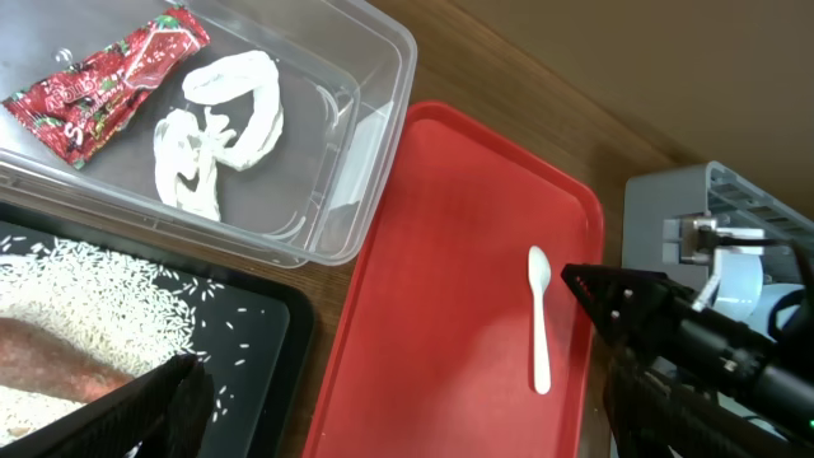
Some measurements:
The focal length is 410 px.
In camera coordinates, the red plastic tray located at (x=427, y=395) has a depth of 381 millimetres.
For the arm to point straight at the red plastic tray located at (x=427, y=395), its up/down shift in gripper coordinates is 232 millimetres down.
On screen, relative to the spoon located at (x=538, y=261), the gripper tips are lower.
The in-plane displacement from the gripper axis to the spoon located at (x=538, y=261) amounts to 146 millimetres right and 161 millimetres down.
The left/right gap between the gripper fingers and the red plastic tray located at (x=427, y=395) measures 19 millimetres right.
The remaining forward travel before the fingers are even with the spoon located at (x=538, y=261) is 328 millimetres.
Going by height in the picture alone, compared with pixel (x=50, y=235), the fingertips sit lower.
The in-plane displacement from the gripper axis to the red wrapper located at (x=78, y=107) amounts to 221 millimetres left and 26 millimetres up.
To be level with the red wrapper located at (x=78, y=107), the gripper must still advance 211 millimetres.
